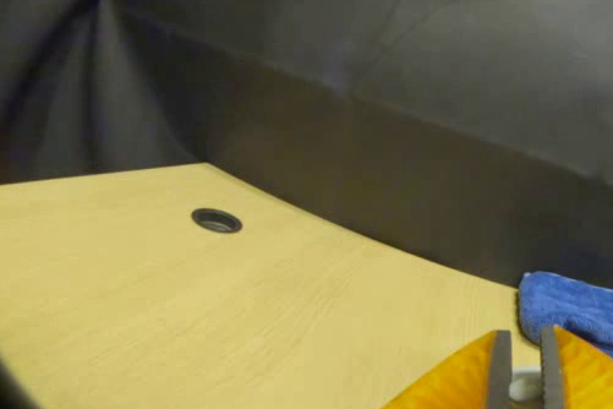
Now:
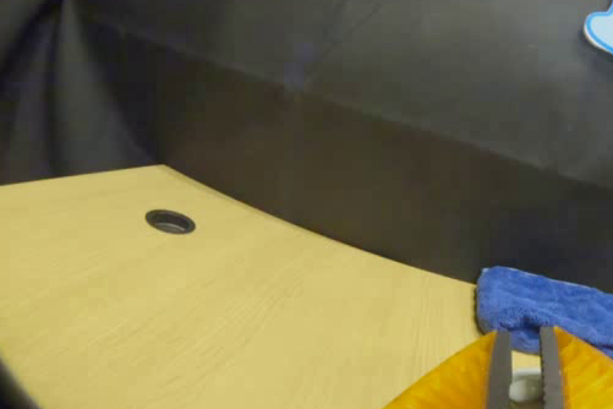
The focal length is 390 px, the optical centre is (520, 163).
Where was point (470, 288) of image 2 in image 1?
[512, 292]
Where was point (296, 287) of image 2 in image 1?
[344, 288]
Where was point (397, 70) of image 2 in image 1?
[447, 76]
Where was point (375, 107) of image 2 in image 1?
[424, 112]
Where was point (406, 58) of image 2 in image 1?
[456, 64]
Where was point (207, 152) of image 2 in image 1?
[252, 152]
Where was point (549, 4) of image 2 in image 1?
[597, 13]
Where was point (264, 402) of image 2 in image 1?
[315, 402]
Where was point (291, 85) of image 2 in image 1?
[341, 88]
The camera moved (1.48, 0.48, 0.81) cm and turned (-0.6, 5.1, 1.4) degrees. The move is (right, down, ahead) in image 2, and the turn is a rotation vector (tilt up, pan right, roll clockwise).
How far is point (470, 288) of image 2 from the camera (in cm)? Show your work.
In image 1: (512, 292)
Lens distortion: too large to triangulate
Depth ≈ 45.8 cm
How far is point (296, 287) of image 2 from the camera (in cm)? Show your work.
In image 1: (344, 288)
Lens distortion: too large to triangulate
Depth ≈ 28.7 cm
